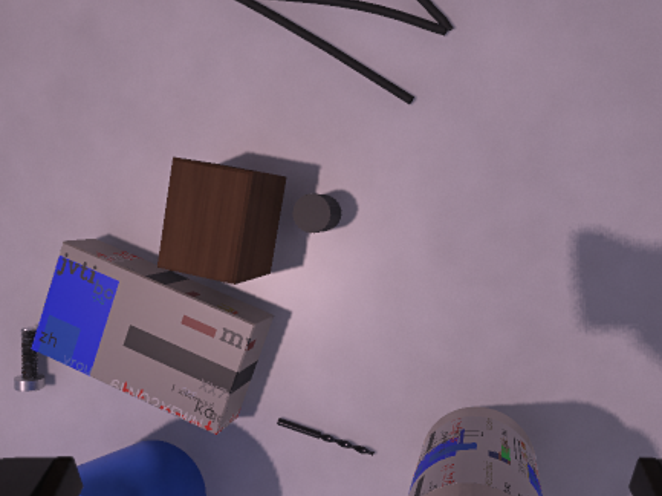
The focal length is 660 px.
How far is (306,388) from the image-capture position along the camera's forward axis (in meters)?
0.329

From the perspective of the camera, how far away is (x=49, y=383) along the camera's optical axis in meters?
0.364

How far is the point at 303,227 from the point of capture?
30.1 centimetres

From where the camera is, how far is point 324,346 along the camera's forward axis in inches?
12.81

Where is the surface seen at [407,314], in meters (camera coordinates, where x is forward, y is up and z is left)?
(0.315, -0.032, -0.037)

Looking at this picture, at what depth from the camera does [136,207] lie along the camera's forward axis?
34.5 cm

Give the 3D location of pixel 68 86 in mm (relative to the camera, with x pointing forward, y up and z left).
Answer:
(349, 83, 135)

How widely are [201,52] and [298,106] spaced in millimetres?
56

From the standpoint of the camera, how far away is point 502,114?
0.299m

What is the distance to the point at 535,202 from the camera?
29.8 centimetres

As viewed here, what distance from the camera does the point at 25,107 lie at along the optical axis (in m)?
0.356

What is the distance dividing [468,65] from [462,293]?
0.104 meters

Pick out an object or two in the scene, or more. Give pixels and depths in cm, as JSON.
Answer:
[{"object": "box", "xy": [152, 332], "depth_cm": 31.6}, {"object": "cap", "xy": [317, 213], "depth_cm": 29.9}, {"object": "block", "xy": [220, 221], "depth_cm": 28.2}]
